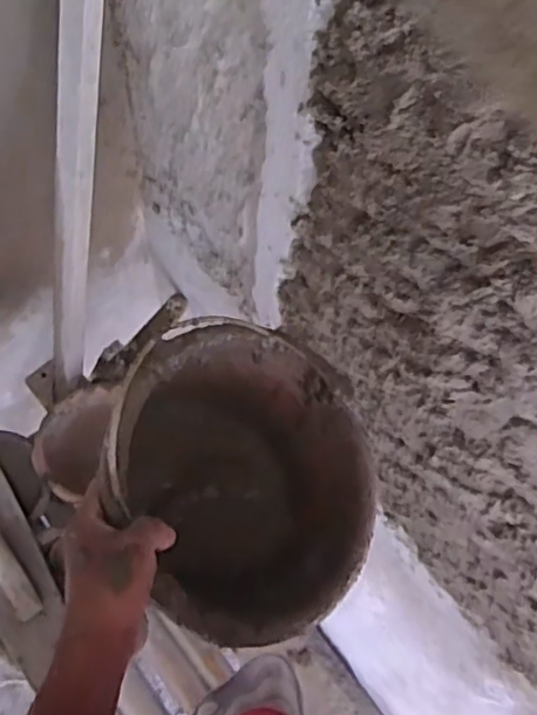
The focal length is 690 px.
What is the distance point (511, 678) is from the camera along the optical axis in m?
1.44

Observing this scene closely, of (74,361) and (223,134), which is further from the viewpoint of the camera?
(74,361)

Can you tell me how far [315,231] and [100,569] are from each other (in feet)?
2.11

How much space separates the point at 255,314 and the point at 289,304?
20.6cm

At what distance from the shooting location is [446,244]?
2.398ft

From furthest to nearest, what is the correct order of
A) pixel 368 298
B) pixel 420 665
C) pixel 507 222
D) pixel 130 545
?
1. pixel 420 665
2. pixel 368 298
3. pixel 507 222
4. pixel 130 545

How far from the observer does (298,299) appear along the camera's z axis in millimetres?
1193

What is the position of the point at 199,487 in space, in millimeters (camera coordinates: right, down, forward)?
(-68, 127, 694)

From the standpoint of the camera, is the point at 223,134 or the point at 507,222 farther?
the point at 223,134

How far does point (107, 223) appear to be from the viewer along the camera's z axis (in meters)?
1.68

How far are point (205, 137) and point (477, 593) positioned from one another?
958 millimetres

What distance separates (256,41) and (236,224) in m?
0.45

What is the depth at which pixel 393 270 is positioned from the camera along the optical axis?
84.7 centimetres

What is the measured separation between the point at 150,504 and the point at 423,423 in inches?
19.61

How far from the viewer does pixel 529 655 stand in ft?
4.15

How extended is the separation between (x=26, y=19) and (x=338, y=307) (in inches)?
28.40

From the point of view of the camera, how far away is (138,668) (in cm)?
142.3

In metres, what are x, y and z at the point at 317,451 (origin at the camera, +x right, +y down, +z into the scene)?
(0.046, 0.088, 0.658)

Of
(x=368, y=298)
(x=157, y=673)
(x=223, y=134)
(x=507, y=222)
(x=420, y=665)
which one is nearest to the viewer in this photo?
(x=507, y=222)

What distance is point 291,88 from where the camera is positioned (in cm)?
80.7

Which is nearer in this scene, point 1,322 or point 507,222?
point 507,222

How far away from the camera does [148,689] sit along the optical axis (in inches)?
55.56

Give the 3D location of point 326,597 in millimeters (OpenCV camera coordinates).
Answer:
(49, 200, 596)
